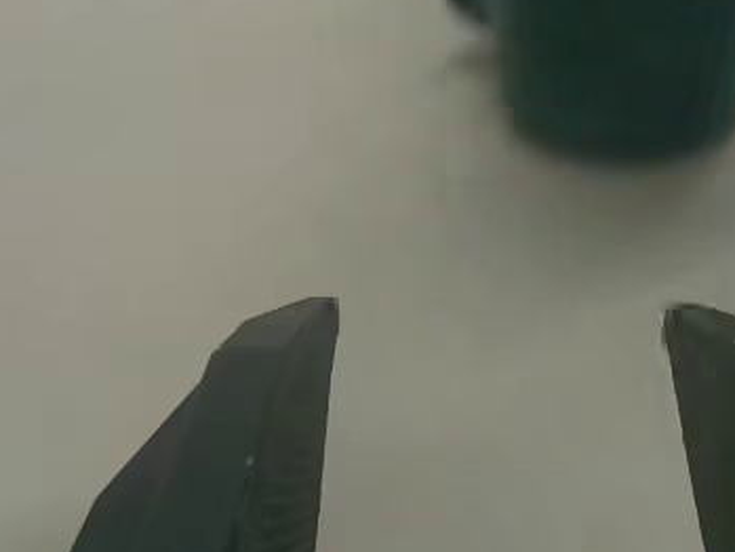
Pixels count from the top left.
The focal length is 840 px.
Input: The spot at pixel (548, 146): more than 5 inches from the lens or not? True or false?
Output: true
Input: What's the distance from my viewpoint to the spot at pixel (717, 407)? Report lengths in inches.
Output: 3.3 inches
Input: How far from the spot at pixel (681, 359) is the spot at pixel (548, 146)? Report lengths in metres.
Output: 0.151 metres
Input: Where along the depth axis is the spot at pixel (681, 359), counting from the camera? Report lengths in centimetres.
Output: 9.4 centimetres
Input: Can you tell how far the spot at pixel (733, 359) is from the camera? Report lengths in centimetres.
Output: 7.9 centimetres
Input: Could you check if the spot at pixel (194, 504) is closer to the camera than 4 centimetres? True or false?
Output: false
